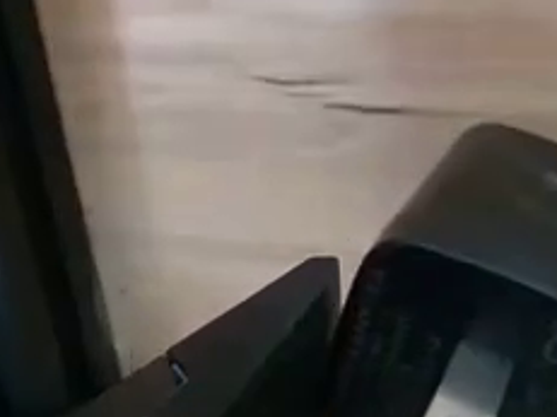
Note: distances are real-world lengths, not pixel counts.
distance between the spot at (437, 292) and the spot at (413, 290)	0.3 cm
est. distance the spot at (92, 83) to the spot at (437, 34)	6.4 cm
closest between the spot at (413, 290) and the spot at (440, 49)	The spot at (413, 290)
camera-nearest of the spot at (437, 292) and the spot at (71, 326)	The spot at (437, 292)
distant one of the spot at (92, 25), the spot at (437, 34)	The spot at (92, 25)
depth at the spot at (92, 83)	14.4 cm
